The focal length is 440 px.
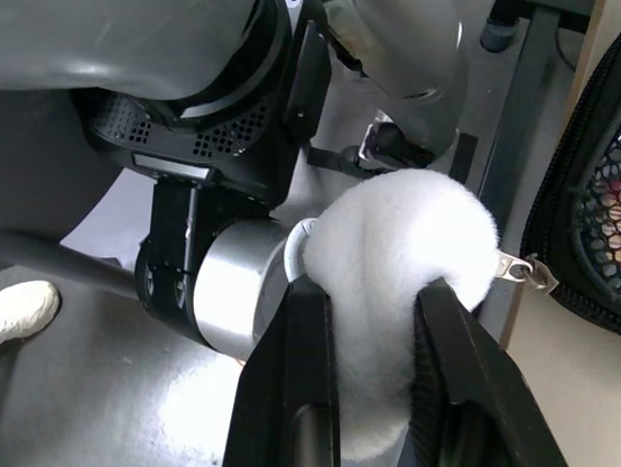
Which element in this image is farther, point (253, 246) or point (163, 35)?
point (253, 246)

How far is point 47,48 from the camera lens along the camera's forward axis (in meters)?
0.107

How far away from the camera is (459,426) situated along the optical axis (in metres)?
0.063

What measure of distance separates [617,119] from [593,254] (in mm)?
59

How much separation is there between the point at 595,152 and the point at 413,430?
165mm

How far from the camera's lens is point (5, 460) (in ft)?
3.416

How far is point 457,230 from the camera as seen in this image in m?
0.085

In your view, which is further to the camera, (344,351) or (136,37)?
(136,37)

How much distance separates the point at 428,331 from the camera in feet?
0.232

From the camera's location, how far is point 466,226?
0.087 m

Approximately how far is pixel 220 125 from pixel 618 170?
0.176 metres

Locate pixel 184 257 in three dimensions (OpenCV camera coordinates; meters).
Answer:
(-0.066, 0.013, 0.234)

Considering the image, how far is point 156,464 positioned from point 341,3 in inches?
40.02

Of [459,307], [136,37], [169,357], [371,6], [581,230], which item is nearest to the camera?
[459,307]

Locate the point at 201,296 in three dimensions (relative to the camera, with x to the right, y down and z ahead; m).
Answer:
(-0.057, 0.034, 0.233)

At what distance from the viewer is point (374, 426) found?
0.081 meters

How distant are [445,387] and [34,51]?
117mm

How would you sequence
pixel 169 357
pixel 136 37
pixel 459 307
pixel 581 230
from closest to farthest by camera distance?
pixel 459 307, pixel 136 37, pixel 581 230, pixel 169 357

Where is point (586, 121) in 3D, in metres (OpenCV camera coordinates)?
(0.128, -0.051, 0.200)

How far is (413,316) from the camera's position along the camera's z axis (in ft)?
0.257

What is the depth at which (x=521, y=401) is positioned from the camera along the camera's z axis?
2.48 inches

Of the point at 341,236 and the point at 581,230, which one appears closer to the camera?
the point at 341,236

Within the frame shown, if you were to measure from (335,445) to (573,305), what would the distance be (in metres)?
0.162
